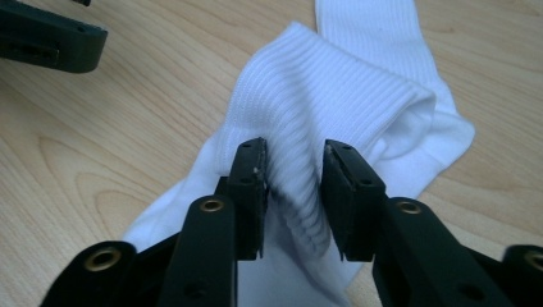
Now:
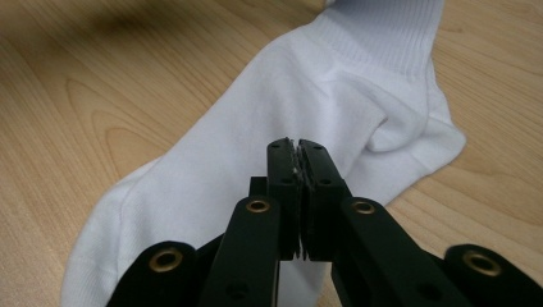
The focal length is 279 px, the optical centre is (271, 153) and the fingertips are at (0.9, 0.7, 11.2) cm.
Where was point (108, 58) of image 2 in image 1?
[84, 106]
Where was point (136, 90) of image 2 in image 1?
[120, 141]
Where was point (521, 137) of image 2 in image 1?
[531, 143]
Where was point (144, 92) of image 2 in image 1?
[130, 143]
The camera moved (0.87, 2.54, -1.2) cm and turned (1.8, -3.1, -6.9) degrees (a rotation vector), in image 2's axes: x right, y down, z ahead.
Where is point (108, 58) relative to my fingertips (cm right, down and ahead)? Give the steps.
In image 1: (84, 106)
Lens distortion: small
With the camera's turn undone = (84, 106) rotated by (-1.8, 3.1, 6.9) degrees = (112, 96)
Disparity in y = 96 - 58 = 38 px
Pixels from centre = 96 - 153 = -57 px
Depth = (focal length * move down - pixels from centre * move ahead) / disparity = (279 * 2.54 - (-57) * (-1.2)) / 38 = (708.66 - 68.4) / 38 = 640.26 / 38 = 16.8 cm
Right of the camera = (x - centre x) * depth / focal length = (108 - 271) * 16.8 / 279 = -9.8 cm
Down from the camera = (y - centre y) * depth / focal length = (58 - 153) * 16.8 / 279 = -5.7 cm
Offset = (right, down, depth) - fingertips = (-9.8, -5.7, 16.8) - (0.9, 0.7, 11.2) = (-10.7, -6.4, 5.6) cm
Between the fingers? no
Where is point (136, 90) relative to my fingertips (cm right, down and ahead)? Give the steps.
In image 1: (120, 141)
Lens distortion: small
With the camera's turn undone = (120, 141) rotated by (-1.8, 3.1, 6.9) degrees = (141, 133)
Disparity in y = 133 - 90 = 43 px
Pixels from centre = 133 - 153 = -20 px
Depth = (focal length * move down - pixels from centre * move ahead) / disparity = (279 * 2.54 - (-20) * (-1.2)) / 43 = (708.66 - 24) / 43 = 684.66 / 43 = 15.9 cm
Right of the camera = (x - centre x) * depth / focal length = (136 - 271) * 15.9 / 279 = -7.7 cm
Down from the camera = (y - centre y) * depth / focal length = (90 - 153) * 15.9 / 279 = -3.6 cm
Offset = (right, down, depth) - fingertips = (-7.7, -3.6, 15.9) - (0.9, 0.7, 11.2) = (-8.6, -4.3, 4.7) cm
Between the fingers? no
